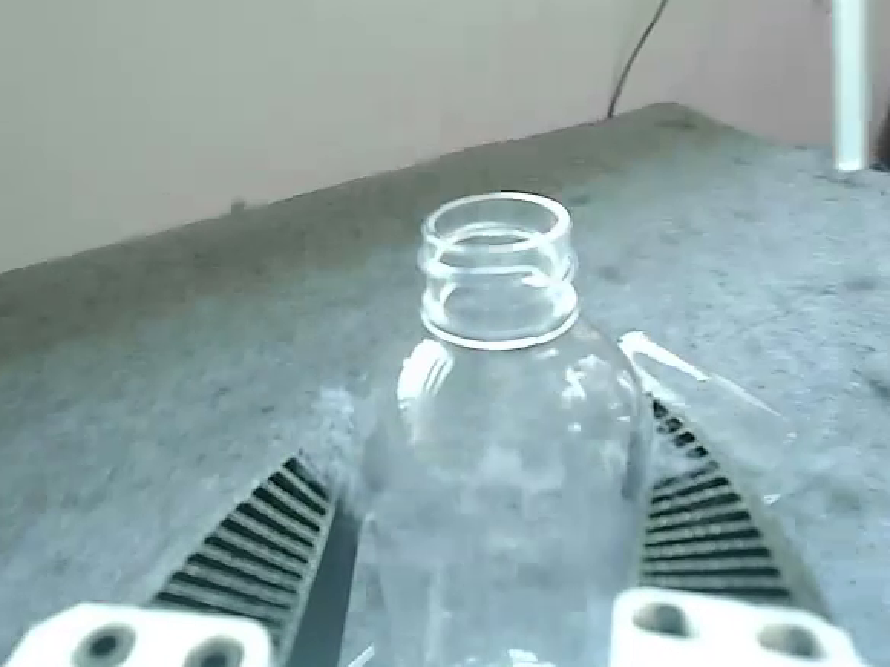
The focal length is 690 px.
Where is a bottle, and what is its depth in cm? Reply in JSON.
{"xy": [509, 451], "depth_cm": 10.9}
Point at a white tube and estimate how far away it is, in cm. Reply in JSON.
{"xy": [855, 83], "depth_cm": 37.3}
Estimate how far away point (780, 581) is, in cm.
8.4
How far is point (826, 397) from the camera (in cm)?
33.5
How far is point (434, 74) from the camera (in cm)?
54.6
